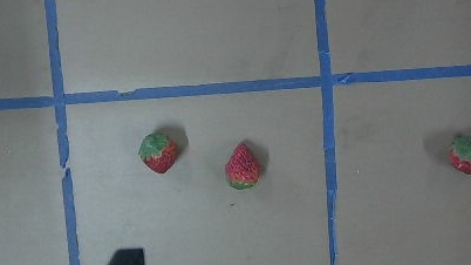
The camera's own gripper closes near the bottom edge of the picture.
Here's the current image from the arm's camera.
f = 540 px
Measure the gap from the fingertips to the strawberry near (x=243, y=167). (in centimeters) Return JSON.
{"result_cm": 31.6}
